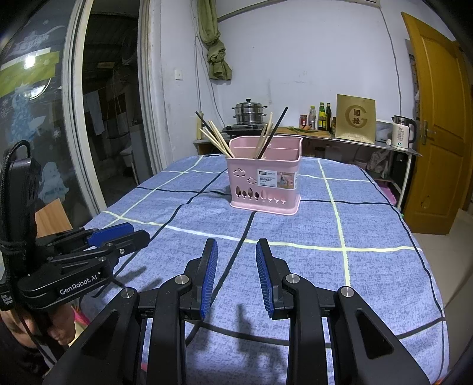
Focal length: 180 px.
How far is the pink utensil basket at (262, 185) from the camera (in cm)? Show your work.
Physical span ≈ 13.8 cm
Opposite edges: (228, 174), (297, 176)
Span in pixels = √((297 − 228)² + (176 − 174)²) = 69 px
Depth = focal length × physical span ÷ span in pixels = 180 × 13.8 ÷ 69 = 36.0 cm
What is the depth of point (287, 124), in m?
1.57
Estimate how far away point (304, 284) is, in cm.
7.3
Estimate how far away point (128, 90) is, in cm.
223.4
